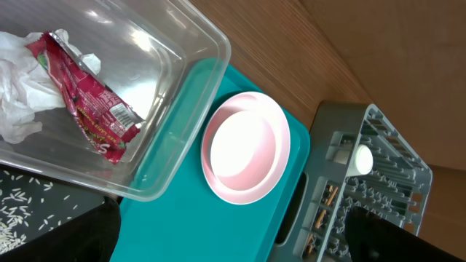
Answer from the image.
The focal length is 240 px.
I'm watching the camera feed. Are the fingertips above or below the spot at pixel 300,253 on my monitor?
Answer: Above
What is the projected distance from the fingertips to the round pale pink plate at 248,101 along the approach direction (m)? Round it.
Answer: 0.30m
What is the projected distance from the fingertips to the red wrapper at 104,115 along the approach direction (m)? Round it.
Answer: 0.17m
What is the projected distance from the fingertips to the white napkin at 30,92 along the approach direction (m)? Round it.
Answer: 0.14m
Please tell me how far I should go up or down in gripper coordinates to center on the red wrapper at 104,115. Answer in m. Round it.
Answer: 0.03m down
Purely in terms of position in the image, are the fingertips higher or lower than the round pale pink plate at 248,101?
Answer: Lower
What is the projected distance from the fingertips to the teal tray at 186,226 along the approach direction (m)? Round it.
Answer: 0.19m
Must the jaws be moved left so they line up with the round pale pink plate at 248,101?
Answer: No
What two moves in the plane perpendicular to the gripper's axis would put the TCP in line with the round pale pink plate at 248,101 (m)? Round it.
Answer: 0.02m to the right, 0.05m down
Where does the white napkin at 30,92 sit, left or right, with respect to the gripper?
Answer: Left
